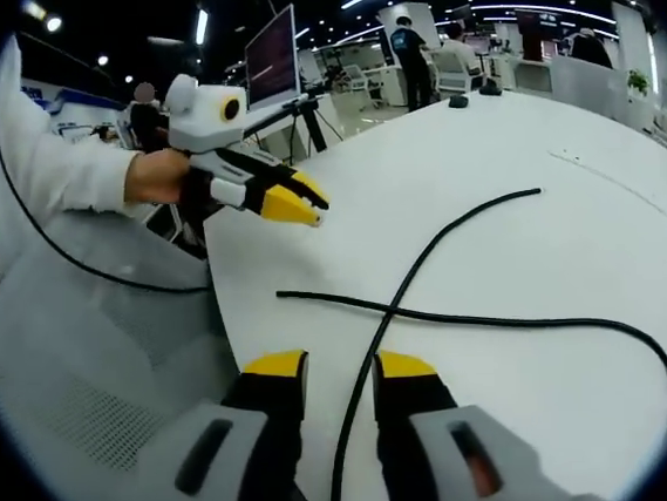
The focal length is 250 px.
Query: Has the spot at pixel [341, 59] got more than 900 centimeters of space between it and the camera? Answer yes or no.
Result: No
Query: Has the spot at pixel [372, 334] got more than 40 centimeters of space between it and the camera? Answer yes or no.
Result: No
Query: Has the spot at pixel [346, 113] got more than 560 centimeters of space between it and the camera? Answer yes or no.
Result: No
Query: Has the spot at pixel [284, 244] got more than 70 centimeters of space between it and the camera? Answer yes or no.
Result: No
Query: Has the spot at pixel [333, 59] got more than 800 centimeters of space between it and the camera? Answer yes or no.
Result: No
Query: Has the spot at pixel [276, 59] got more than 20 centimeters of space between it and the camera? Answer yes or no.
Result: Yes
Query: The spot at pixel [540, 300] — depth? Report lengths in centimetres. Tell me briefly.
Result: It's roughly 15.4 centimeters from the lens.
